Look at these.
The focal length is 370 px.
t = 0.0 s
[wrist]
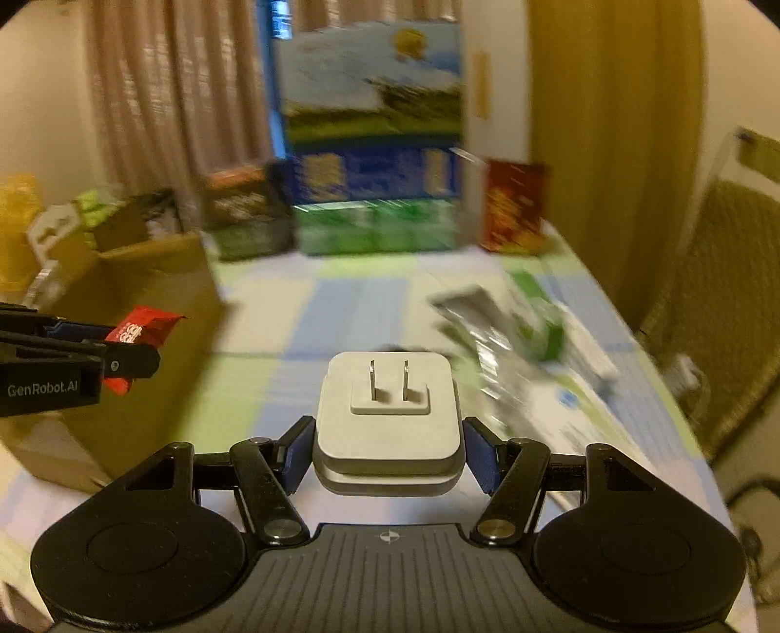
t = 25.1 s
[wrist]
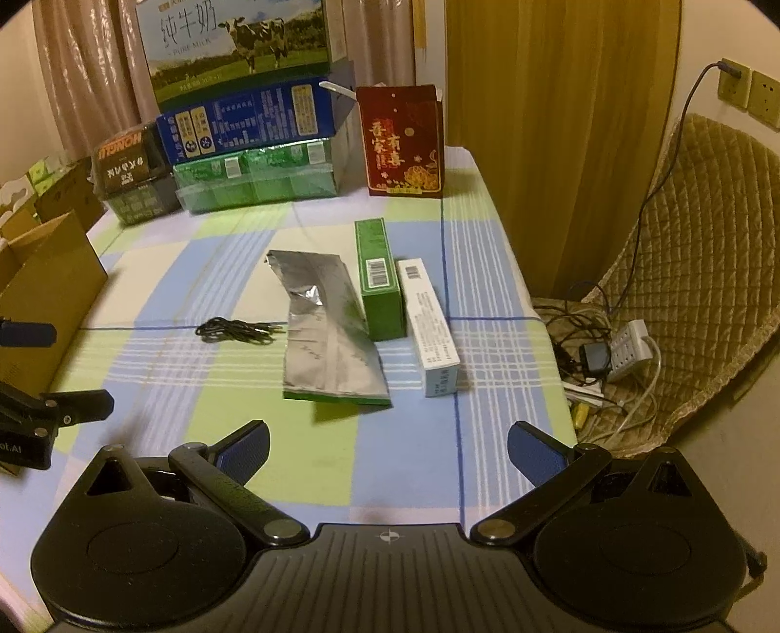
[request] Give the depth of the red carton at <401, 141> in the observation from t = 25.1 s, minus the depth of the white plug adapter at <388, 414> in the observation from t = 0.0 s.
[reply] 0.289 meters
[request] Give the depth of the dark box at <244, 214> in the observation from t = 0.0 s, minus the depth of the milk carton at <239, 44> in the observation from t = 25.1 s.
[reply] 0.255 meters
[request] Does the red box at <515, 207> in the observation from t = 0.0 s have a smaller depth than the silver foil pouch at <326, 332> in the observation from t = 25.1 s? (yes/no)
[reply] no
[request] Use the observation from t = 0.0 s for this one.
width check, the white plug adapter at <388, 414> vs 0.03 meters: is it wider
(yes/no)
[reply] yes
